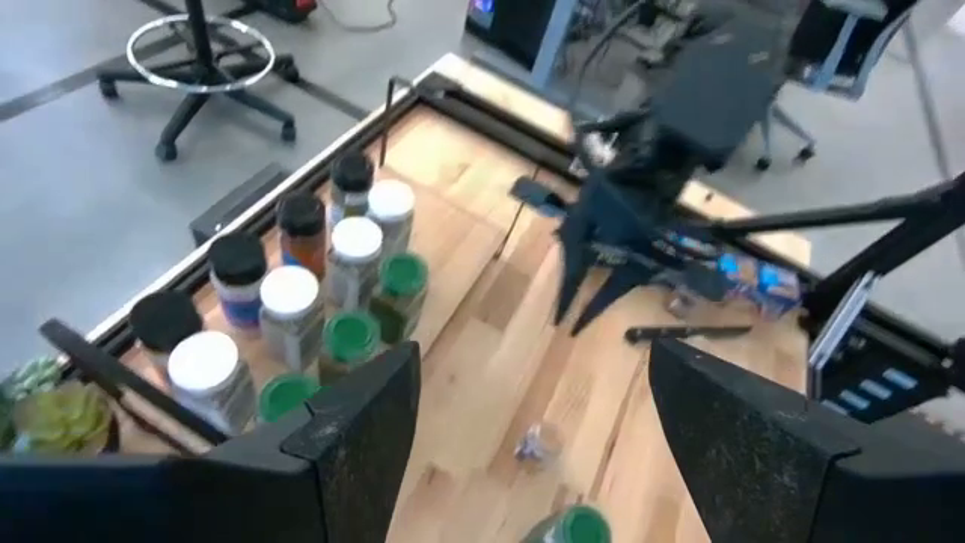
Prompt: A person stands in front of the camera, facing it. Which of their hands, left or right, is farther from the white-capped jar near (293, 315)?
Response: Left

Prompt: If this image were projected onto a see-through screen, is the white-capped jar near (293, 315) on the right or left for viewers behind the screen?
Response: Right

